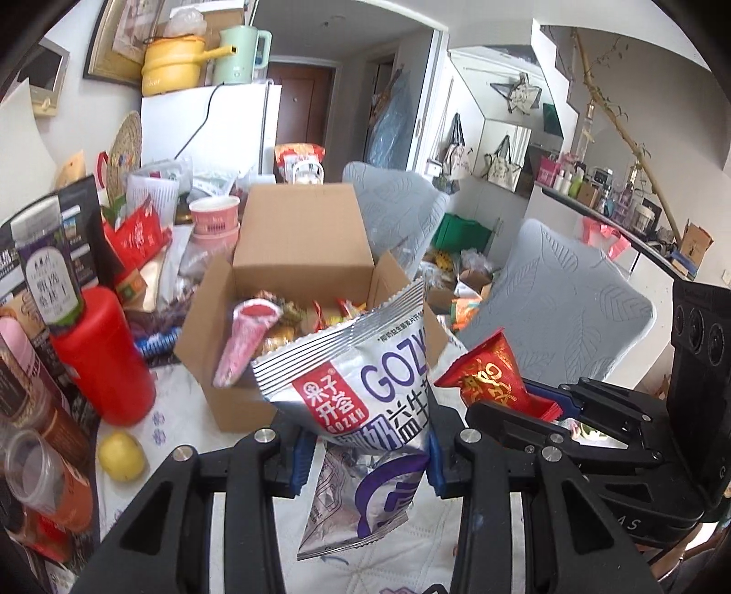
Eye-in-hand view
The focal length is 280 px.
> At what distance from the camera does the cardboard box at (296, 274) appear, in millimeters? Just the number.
432
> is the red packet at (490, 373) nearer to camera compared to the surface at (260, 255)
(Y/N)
Y
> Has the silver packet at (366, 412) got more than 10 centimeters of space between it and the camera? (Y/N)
N
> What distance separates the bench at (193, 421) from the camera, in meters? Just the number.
0.267
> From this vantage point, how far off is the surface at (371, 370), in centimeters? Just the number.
7.9
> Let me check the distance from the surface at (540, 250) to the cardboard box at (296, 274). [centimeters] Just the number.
58.7
